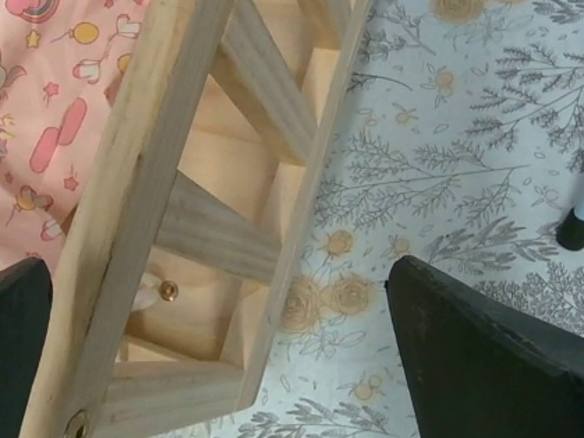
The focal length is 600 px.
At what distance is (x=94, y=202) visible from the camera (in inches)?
6.67

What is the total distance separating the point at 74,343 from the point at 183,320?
205mm

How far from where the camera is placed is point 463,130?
1.502ft

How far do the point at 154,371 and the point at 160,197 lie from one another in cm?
7.6

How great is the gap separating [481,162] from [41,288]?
37.4 cm

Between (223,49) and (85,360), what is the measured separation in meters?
0.112

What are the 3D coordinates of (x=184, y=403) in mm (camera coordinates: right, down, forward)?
(-46, 77, 251)

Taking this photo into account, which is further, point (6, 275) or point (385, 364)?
point (385, 364)

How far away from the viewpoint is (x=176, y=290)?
37.1 centimetres

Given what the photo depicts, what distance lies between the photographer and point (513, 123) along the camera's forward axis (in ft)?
1.482

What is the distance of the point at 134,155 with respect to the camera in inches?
6.74

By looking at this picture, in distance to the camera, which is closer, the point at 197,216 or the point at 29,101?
the point at 197,216

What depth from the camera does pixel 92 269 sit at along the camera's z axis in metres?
0.167

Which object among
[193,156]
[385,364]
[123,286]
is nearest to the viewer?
[123,286]

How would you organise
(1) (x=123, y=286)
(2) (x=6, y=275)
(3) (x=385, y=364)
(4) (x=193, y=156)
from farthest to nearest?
(3) (x=385, y=364) > (4) (x=193, y=156) > (1) (x=123, y=286) > (2) (x=6, y=275)

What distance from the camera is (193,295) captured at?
1.212 ft

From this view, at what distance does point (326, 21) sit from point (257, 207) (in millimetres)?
116

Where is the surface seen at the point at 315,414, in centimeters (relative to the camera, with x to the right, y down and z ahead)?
(1.5, 13.9, 43.8)

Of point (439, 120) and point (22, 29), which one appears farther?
point (439, 120)

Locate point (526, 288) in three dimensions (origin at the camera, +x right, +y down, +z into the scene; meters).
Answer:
(0.156, 0.046, 0.428)

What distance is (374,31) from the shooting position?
0.488 meters

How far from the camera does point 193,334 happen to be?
0.365 metres

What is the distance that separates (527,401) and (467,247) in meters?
0.365
